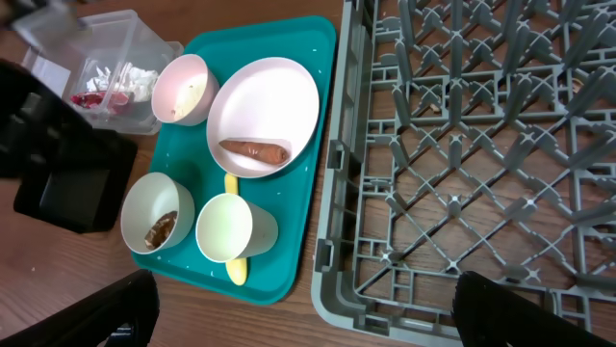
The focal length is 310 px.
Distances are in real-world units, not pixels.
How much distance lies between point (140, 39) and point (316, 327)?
1.685 ft

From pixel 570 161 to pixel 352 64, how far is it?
0.227 m

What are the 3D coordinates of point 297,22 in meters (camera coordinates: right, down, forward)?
(-0.011, -0.227, 0.474)

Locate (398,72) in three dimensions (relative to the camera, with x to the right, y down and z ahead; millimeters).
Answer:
(113, -119, 375)

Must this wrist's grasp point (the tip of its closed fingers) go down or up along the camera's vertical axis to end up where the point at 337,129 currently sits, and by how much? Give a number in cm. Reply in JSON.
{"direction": "up", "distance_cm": 7.6}

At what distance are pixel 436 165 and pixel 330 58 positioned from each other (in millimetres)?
208

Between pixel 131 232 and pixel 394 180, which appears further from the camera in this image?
pixel 131 232

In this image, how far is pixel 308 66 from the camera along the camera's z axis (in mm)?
461

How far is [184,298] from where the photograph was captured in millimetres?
452

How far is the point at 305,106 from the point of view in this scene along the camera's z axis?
44.2 cm

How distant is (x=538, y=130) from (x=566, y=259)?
0.119 m

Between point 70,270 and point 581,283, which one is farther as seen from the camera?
point 70,270

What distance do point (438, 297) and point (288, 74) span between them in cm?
35.1

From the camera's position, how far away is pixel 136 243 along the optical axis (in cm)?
45.9

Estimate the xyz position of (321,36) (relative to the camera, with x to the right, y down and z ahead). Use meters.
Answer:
(0.025, -0.201, 0.461)

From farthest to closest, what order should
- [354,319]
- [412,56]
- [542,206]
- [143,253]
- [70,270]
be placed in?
[70,270] > [143,253] > [412,56] > [542,206] > [354,319]

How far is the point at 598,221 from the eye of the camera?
25.3 centimetres

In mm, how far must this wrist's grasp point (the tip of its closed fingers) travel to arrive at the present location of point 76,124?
241

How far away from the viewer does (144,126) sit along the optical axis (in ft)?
1.827

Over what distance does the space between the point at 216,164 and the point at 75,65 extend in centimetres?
48.9

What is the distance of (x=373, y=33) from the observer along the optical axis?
1.332ft

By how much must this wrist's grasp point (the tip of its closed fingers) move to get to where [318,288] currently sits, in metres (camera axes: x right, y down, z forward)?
(0.012, 0.067, 0.179)

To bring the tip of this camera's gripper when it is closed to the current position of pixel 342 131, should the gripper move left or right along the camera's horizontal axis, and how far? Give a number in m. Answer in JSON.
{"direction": "right", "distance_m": 0.037}

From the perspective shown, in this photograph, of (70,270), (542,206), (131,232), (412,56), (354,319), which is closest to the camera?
(354,319)

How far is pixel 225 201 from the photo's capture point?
36.0 cm

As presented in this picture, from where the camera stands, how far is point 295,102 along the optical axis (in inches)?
17.81

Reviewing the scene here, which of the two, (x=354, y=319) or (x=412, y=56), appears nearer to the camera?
(x=354, y=319)
